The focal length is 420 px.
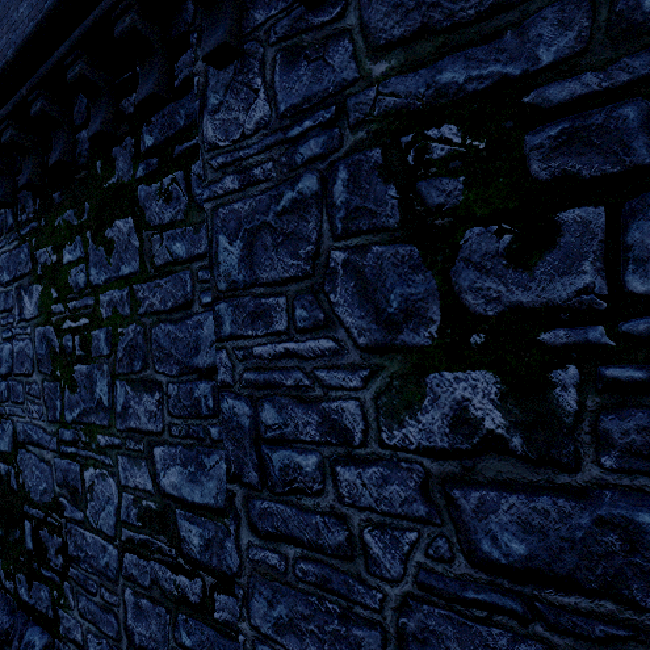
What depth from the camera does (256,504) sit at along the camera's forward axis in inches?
140

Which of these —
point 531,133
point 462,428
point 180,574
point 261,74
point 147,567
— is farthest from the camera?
point 147,567

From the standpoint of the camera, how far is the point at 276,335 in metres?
3.35

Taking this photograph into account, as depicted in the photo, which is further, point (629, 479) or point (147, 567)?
point (147, 567)

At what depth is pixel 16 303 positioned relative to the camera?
6.39 meters

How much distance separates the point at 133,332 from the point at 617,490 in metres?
4.33

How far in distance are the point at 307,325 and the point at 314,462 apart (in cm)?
104

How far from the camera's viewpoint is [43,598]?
6.15 m

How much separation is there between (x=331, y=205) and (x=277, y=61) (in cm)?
130

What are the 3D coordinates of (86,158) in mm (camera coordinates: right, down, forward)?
(-2940, -2054, 4988)

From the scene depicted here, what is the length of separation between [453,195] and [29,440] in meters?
6.92

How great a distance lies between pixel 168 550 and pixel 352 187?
13.0 ft

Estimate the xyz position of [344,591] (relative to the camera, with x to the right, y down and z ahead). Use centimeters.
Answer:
(13, 190, 309)

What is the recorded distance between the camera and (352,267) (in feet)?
9.58

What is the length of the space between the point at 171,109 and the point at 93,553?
5271 millimetres

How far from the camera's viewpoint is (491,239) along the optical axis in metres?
2.39

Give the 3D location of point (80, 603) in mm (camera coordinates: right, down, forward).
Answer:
(-3172, 3594, 5475)

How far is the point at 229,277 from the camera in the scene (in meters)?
3.63

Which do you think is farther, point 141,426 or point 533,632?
point 141,426

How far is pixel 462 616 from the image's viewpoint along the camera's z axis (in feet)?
8.56

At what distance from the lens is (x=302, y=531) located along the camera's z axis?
10.8ft

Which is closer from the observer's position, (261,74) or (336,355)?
(336,355)

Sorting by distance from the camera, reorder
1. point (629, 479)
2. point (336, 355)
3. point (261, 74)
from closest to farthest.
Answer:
1. point (629, 479)
2. point (336, 355)
3. point (261, 74)
